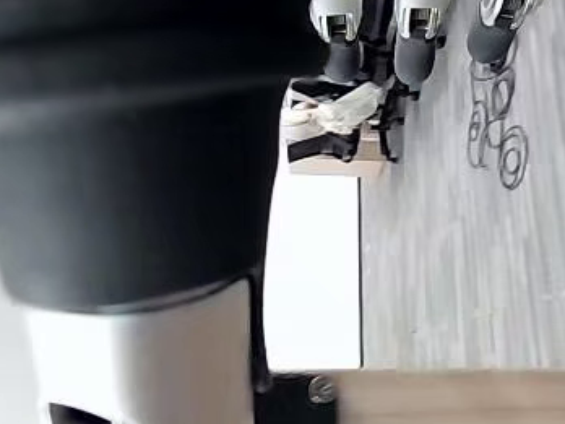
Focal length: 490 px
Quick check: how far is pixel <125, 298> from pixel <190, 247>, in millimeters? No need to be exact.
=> The distance is about 10 mm.
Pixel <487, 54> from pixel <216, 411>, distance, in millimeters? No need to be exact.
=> ~155 mm
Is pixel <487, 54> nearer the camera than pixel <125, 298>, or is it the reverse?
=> Pixel <125, 298>, by the look of it.
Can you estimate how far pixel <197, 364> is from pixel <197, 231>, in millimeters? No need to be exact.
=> It comes to 19 mm.
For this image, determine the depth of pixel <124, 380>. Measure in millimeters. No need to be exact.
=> Somewhere near 68 mm.
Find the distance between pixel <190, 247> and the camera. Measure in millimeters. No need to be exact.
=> About 65 mm.
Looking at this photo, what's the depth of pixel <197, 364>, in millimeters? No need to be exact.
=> Depth: 70 mm.
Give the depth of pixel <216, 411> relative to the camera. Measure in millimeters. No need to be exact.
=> Depth: 74 mm.
